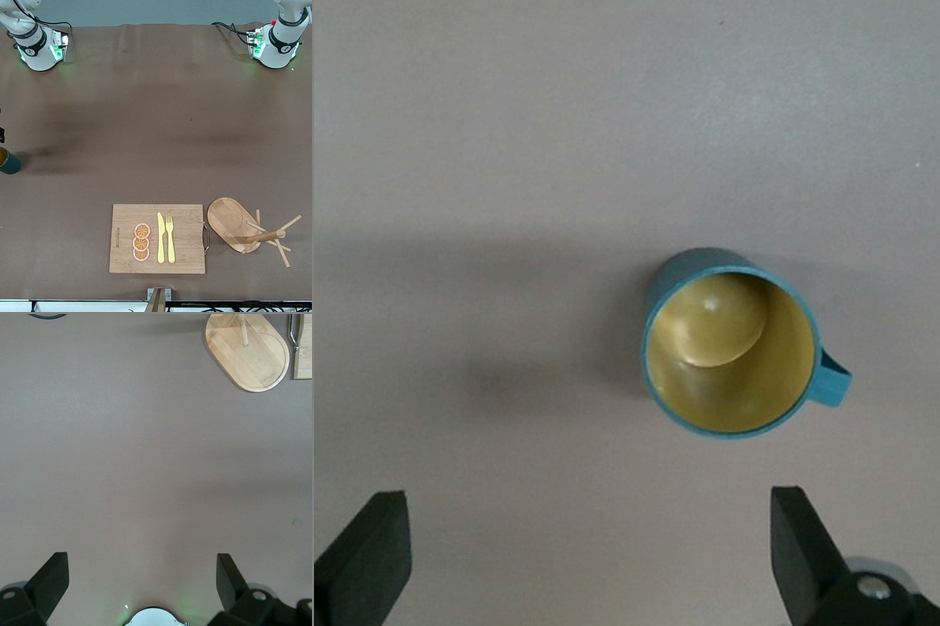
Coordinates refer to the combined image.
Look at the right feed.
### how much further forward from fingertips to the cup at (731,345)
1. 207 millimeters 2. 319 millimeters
1

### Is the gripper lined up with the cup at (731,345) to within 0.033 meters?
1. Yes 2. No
2

